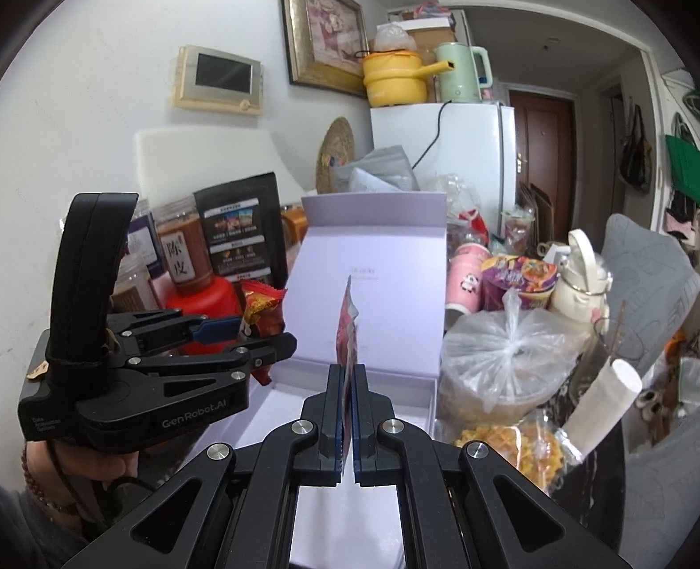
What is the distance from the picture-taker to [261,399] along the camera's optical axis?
1.057ft

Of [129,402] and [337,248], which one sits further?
[337,248]

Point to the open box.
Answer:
[374, 271]

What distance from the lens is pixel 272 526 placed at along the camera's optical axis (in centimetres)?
4.0

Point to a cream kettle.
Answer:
[578, 280]

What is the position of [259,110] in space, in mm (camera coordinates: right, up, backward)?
(-209, 414, -524)

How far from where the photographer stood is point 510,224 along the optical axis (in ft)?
1.977

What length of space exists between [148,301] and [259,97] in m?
0.529

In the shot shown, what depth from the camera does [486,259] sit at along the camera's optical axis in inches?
18.28

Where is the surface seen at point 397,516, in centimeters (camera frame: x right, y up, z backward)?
(4.6, -21.2, -18.1)

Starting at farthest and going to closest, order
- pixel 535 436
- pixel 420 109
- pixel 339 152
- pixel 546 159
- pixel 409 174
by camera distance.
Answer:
pixel 546 159, pixel 420 109, pixel 339 152, pixel 409 174, pixel 535 436

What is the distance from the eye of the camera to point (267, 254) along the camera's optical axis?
1.235 ft

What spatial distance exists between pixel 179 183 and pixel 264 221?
224 mm

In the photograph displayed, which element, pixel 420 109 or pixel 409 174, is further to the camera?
pixel 420 109

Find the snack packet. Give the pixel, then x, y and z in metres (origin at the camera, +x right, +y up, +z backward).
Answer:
[261,314], at (-0.055, -0.018, -0.162)

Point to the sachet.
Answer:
(349,324)

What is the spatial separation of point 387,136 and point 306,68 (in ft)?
1.261

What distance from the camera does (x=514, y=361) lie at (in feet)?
0.734

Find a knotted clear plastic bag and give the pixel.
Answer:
[502,356]

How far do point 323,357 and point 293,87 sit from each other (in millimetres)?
729

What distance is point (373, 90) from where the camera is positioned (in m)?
0.780

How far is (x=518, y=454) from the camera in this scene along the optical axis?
0.177m
